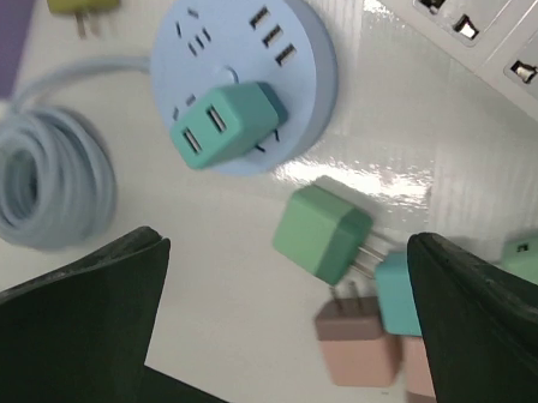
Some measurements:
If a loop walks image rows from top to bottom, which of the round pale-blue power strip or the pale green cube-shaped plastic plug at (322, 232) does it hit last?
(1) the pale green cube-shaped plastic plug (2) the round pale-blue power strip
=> 1
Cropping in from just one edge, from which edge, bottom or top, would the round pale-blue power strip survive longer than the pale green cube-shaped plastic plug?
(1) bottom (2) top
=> 1
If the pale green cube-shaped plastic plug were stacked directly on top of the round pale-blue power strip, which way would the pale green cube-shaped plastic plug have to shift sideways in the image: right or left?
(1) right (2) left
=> 2
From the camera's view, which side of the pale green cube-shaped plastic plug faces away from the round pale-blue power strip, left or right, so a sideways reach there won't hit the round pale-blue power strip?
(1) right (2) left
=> 1
